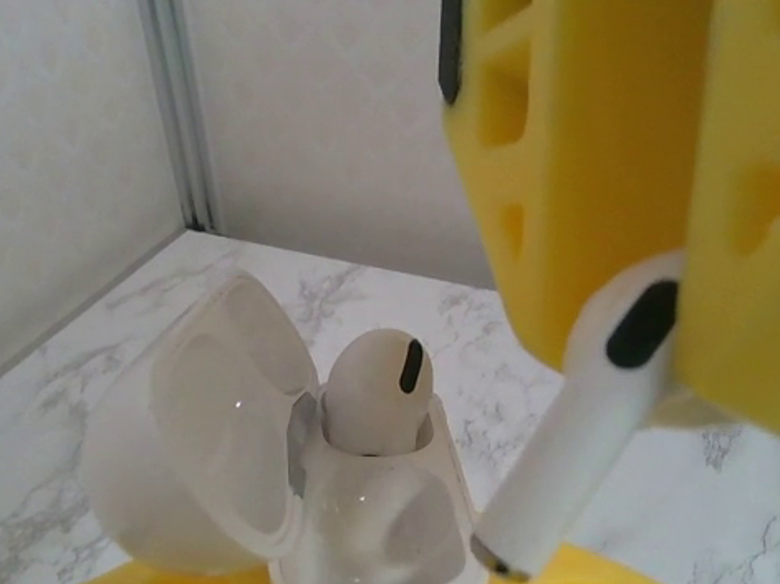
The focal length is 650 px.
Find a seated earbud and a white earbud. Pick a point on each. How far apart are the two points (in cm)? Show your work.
Seated earbud: pixel (381, 379), depth ≈ 9.0 cm
White earbud: pixel (620, 343), depth ≈ 4.5 cm
Difference in the image plane ≈ 1.7 cm
Depth difference = 9.0 - 4.5 = 4.5 cm
Total distance = √(difference in the image plane² + depth difference²) = √(1.7² + 4.5²) = 4.8 cm
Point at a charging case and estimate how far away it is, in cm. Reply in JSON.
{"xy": [216, 475], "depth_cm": 5.5}
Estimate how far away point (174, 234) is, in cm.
82.9
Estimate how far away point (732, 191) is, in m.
0.040
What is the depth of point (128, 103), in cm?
70.8
